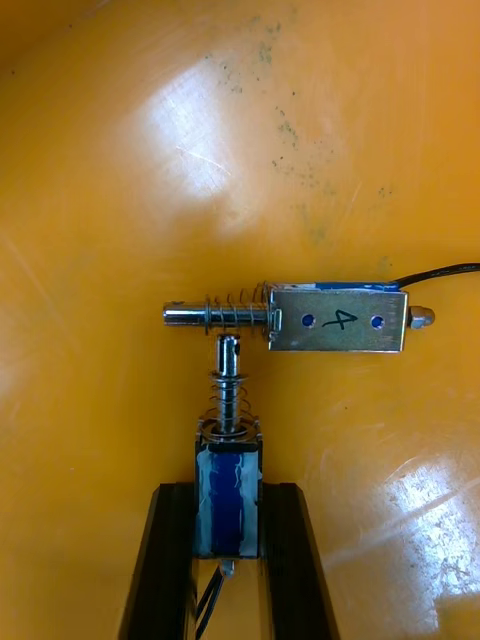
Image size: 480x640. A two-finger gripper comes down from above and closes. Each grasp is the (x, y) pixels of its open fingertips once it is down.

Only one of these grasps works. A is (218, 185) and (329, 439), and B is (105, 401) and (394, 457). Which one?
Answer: A

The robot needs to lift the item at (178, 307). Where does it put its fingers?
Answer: [[276, 384], [279, 230]]

